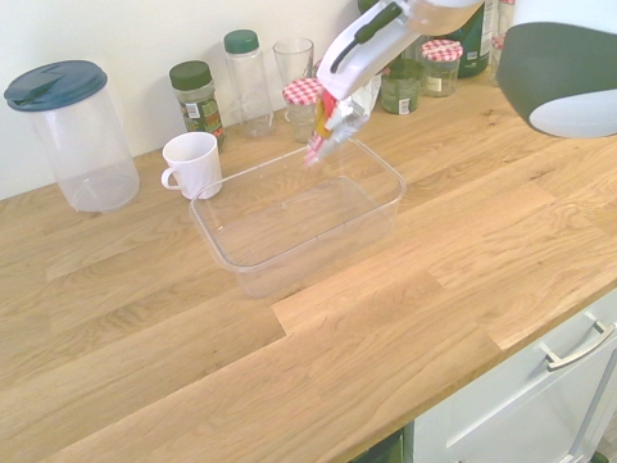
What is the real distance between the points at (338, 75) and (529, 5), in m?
0.17
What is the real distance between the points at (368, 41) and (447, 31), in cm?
6.5
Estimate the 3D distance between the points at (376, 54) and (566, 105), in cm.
16.2
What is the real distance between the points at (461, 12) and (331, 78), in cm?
12.3
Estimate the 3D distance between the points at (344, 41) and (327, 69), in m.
0.04
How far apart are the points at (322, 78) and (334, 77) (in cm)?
2.1
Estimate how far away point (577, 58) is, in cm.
26.8
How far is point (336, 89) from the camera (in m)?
0.44
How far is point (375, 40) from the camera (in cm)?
40.1
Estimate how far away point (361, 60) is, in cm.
39.9
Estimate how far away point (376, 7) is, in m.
0.41
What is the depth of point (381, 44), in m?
0.40
